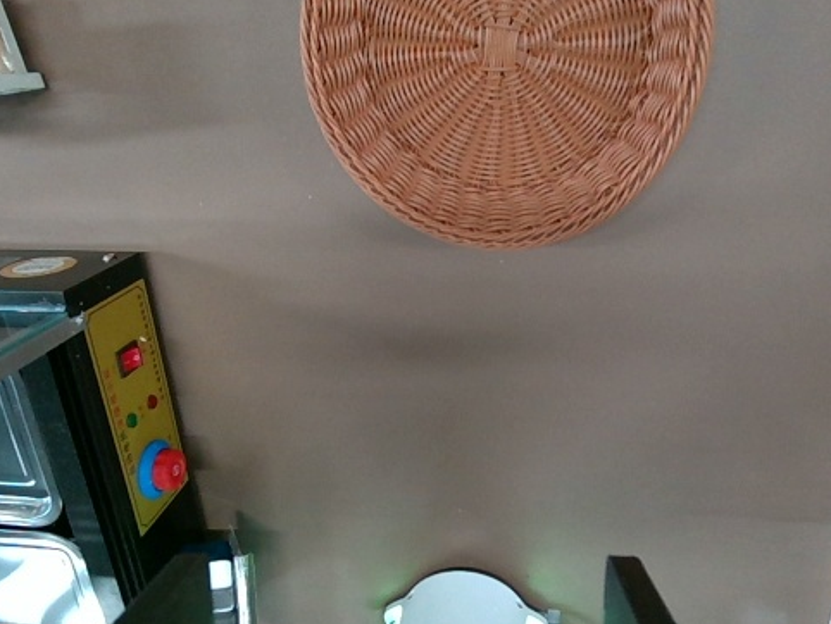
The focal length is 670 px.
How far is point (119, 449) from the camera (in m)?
0.61
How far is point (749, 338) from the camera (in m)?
0.60
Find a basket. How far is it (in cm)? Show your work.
Position in the image: (506, 76)
Opposite edges: (309, 88), (700, 88)
Size in pixels = 700 - 309 = 391 px
Actual size ≈ 28.6 cm
Depth = focal length × actual size / size in pixels = 670 × 28.6 / 391 = 49.0 cm
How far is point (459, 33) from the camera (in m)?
0.52
